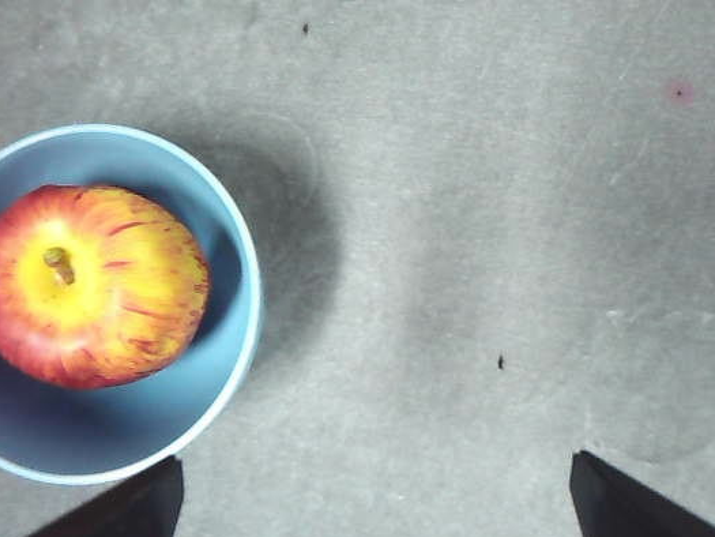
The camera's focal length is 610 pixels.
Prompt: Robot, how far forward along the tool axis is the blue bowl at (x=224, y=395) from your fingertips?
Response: 0.070 metres.

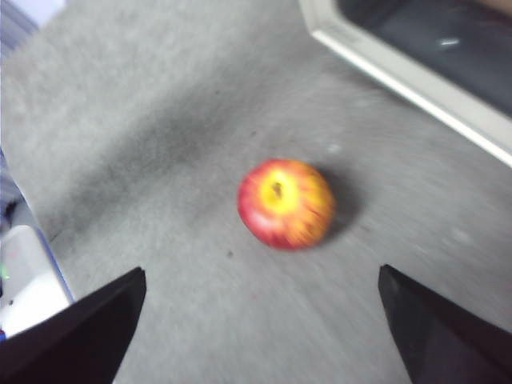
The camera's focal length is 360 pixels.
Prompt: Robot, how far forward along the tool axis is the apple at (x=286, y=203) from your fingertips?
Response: 0.137 metres.

